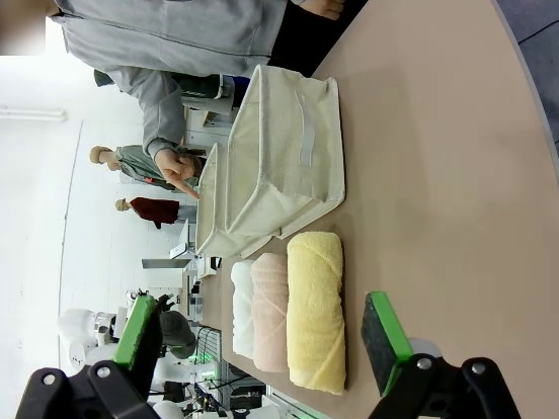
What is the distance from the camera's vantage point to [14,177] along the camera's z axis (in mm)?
4687

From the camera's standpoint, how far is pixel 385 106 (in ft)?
1.47

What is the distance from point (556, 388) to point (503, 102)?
0.24m

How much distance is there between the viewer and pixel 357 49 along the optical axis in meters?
0.52

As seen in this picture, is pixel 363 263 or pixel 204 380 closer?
pixel 363 263

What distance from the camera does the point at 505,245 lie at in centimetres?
26.6

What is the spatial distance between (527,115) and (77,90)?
5531mm

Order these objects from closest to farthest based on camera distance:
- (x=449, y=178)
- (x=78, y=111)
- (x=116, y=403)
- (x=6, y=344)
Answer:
(x=116, y=403), (x=449, y=178), (x=6, y=344), (x=78, y=111)

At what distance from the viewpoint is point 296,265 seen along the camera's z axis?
20.04 inches

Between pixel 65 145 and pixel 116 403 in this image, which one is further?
pixel 65 145

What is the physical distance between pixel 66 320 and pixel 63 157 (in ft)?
17.39

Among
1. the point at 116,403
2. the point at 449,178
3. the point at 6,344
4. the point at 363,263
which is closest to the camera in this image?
the point at 116,403

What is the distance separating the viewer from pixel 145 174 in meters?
2.86

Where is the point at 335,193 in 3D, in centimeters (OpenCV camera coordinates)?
(8.0, -2.2, 52.1)

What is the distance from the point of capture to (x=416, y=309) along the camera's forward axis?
0.36 meters

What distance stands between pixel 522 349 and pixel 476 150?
181 mm

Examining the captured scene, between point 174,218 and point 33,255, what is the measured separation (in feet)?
7.49

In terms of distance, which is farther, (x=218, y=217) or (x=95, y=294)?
(x=95, y=294)

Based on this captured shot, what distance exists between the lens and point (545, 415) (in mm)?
194

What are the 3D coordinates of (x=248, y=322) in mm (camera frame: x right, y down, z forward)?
(-66, 243, 764)

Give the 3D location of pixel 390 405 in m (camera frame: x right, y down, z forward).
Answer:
(0.027, 0.047, 0.077)

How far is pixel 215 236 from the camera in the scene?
2.592 feet

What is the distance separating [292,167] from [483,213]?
273mm
